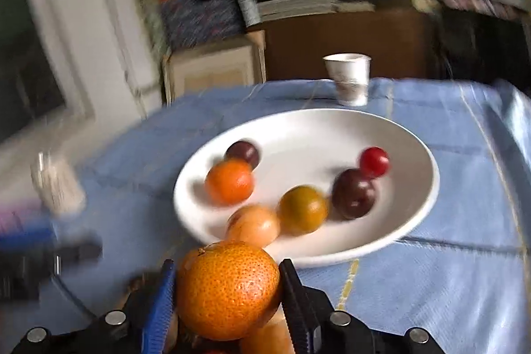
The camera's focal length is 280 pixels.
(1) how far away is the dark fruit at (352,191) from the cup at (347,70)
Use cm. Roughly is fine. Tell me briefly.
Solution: Estimated: 30 cm.
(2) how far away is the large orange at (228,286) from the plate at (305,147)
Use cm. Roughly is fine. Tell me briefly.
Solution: Estimated: 27 cm.
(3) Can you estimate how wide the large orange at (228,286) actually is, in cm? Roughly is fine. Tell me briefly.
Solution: 4 cm, roughly.
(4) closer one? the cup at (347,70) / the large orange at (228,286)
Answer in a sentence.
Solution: It's the large orange.
